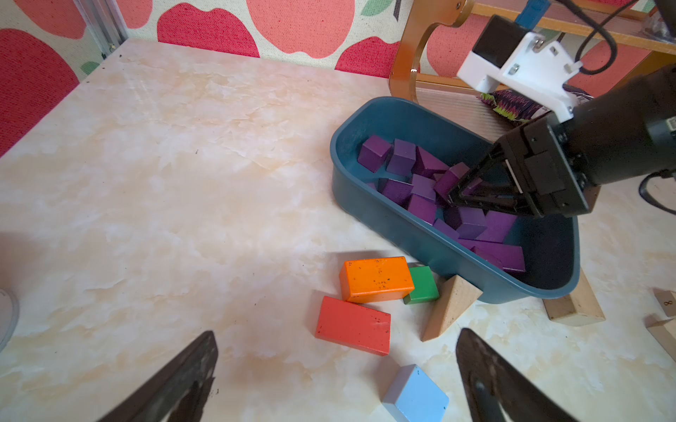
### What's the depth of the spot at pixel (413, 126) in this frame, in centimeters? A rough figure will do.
Approx. 30 centimeters.

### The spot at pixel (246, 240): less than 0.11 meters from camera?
No.

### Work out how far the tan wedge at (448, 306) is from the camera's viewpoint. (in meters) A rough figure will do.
Approx. 0.20 meters.

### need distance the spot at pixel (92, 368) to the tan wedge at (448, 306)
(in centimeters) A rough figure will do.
Approx. 27 centimeters.

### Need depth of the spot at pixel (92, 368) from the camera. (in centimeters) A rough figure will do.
Approx. 17 centimeters.

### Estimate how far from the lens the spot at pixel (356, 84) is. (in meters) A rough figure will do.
Approx. 0.44 meters.

